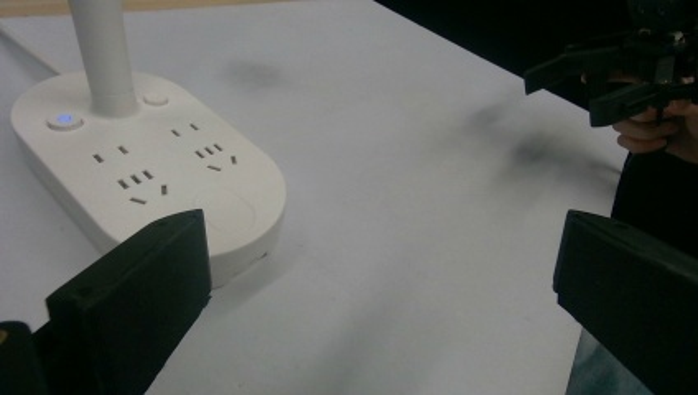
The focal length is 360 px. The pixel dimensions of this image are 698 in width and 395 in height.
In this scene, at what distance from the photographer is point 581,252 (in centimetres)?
7.8

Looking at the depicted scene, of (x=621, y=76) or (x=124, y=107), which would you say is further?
(x=621, y=76)

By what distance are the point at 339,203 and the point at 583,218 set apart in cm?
18.3

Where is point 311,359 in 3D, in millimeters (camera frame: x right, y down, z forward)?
(-17, 78, 170)

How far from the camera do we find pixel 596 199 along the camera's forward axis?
357 mm

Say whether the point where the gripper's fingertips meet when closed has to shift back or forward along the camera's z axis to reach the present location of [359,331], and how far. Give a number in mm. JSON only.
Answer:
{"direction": "forward", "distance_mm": 74}

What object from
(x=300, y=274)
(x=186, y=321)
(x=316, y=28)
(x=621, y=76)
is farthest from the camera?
(x=316, y=28)

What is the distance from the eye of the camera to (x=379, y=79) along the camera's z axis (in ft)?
1.39

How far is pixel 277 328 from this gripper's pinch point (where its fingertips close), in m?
0.10

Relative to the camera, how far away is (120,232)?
0.16 m

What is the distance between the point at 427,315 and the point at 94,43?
230 millimetres

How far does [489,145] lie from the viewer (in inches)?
14.86

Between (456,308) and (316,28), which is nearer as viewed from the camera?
(456,308)

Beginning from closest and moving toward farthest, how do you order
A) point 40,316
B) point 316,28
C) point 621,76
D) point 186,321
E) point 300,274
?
point 186,321 < point 40,316 < point 300,274 < point 621,76 < point 316,28

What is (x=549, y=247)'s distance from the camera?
281 millimetres

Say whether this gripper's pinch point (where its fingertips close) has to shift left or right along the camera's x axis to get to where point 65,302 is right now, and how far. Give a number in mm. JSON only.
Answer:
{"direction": "left", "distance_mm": 53}

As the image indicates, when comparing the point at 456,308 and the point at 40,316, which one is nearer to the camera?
the point at 40,316

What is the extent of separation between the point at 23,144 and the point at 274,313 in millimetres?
158

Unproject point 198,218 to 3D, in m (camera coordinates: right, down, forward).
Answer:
(-0.034, 0.005, 0.082)

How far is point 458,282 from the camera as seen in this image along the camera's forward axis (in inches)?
9.03

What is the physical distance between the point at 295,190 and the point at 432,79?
301mm

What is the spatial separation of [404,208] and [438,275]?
0.194ft

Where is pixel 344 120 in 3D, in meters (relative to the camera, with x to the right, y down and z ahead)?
(-0.002, -0.071, 0.335)

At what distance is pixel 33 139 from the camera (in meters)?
0.18

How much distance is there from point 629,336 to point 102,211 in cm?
19.5

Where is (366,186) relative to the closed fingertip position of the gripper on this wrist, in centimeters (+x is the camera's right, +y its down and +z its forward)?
(0.4, -1.4, 16.0)

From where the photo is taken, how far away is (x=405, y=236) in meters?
0.25
